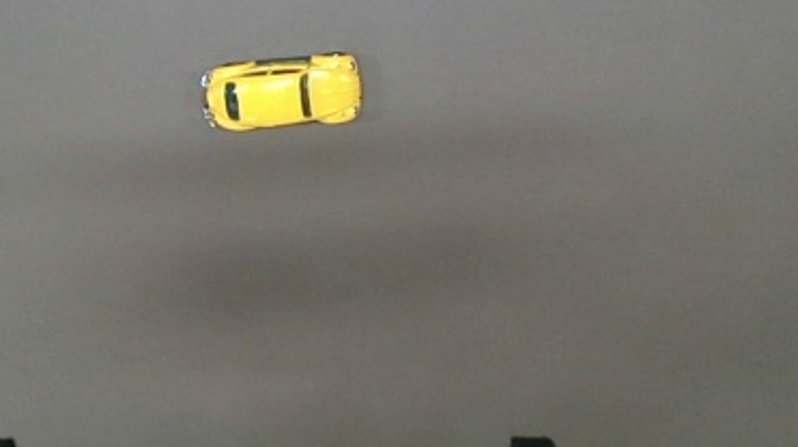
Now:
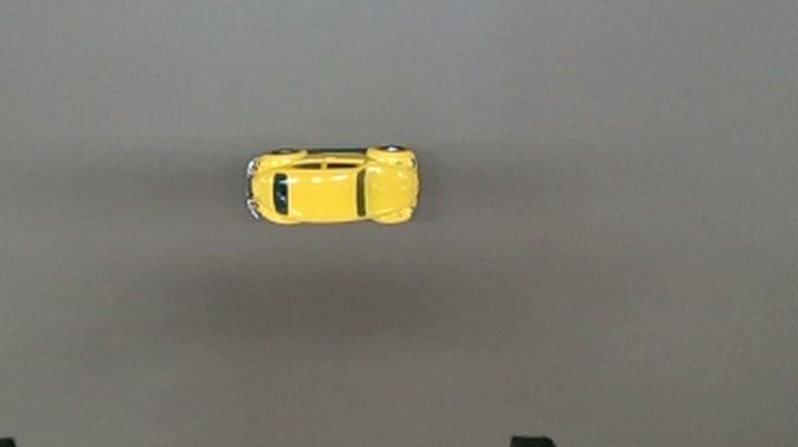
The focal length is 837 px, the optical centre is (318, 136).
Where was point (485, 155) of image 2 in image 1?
[420, 56]
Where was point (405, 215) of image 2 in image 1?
[349, 115]
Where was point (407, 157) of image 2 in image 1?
[347, 61]
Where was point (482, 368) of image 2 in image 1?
[433, 254]
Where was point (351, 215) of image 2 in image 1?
[298, 117]
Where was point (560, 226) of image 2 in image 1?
[495, 118]
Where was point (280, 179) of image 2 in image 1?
[231, 88]
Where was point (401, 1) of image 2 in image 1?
out of view
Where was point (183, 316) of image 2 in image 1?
[155, 224]
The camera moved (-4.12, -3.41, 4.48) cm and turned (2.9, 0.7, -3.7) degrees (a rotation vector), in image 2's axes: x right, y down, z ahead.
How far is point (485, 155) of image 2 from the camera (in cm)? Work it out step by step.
Match in image 1: (420, 56)
Lens distortion: small
Without the rotation = (420, 56) rotated by (-2.9, -0.7, 3.7) degrees = (413, 105)
Disparity in x = 413 - 485 = -72 px
Pixels from centre = 413 - 318 = 95 px
Depth = (focal length × move right - pixels from centre × move ahead) / disparity = (837 × (-4.12) - 95 × 4.48) / (-72) = (-3448.44 - 425.6) / (-72) = -3874.04 / (-72) = 53.8 cm
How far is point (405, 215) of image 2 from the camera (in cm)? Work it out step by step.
Match in image 1: (349, 115)
Lens distortion: small
Without the rotation = (349, 115) rotated by (-2.9, -0.7, 3.7) degrees = (339, 159)
Disparity in x = 339 - 405 = -66 px
Pixels from centre = 339 - 318 = 21 px
Depth = (focal length × move right - pixels from centre × move ahead) / disparity = (837 × (-4.12) - 21 × 4.48) / (-66) = (-3448.44 - 94.08) / (-66) = -3542.52 / (-66) = 53.7 cm
